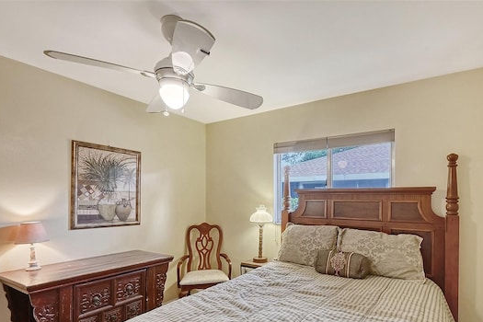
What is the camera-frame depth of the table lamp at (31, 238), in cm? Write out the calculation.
Edges: (39, 221), (26, 270)
Actual size parallel to the image plane: about 39.2 cm
Size in pixels = sqrt((39 - 26)^2 + (270 - 221)^2) = 51 px
Focal length: about 270 px
Distance = focal length * actual size / size in pixels = 270 * 39.2 / 51 = 207.5 cm
